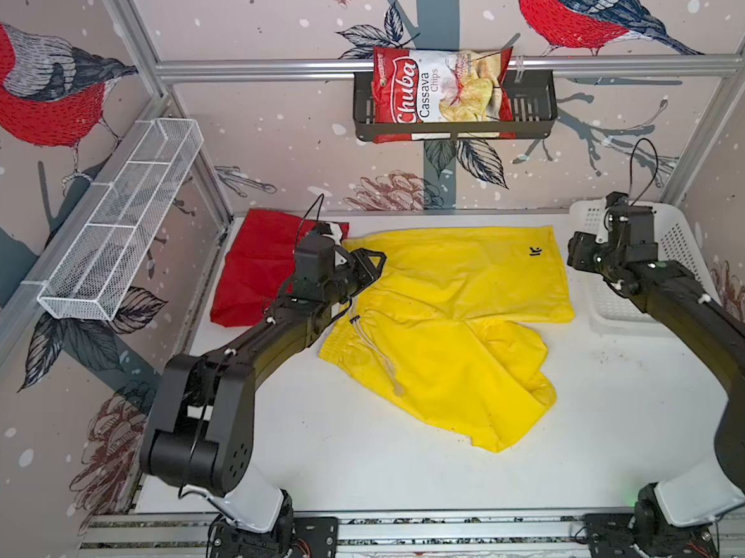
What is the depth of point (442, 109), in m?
0.913
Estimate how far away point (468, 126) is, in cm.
91.1
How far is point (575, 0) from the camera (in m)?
0.903
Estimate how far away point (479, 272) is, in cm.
109.1
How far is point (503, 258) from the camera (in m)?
1.128
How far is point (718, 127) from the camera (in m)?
1.059
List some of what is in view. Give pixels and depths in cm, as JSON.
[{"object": "red cassava chips bag", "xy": [411, 86], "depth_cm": 91.0}, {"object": "horizontal aluminium frame bar", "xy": [616, 68], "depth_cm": 96.7}]
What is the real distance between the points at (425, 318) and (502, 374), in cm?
20.7
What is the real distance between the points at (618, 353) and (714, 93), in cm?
61.7
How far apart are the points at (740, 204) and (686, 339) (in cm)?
56.4
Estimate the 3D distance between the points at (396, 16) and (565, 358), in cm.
78.4
